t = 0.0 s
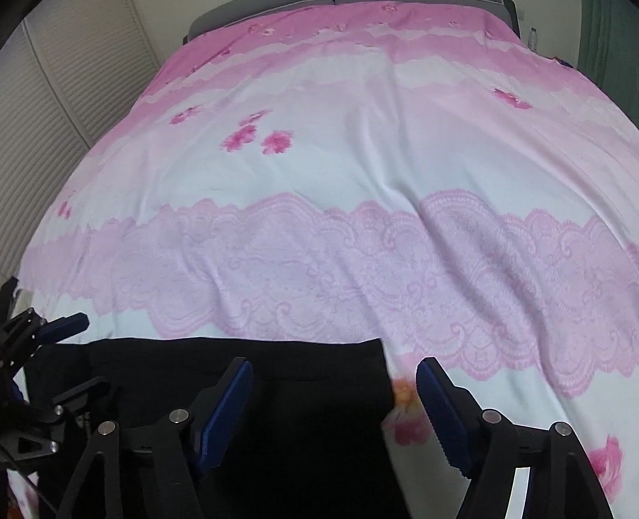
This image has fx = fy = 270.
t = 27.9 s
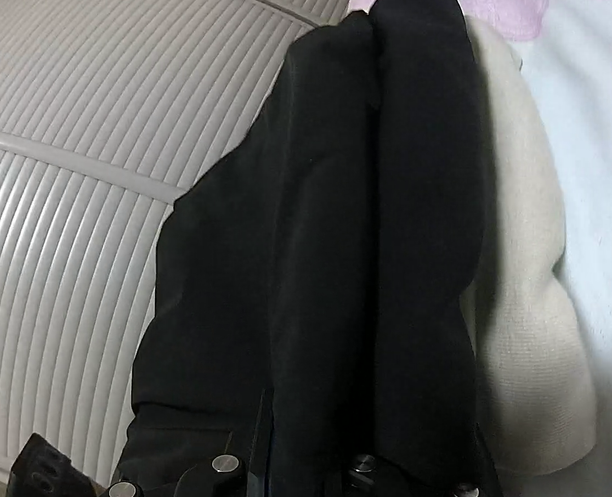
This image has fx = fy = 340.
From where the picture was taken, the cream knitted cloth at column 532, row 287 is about 8 cm away.
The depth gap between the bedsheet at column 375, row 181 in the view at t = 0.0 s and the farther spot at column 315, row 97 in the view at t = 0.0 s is 9 cm.
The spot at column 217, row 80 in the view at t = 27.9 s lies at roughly 96 cm from the camera.
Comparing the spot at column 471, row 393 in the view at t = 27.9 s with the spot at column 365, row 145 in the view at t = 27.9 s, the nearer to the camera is the spot at column 471, row 393 in the view at t = 27.9 s.
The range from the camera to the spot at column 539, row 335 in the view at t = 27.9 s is 8 cm.
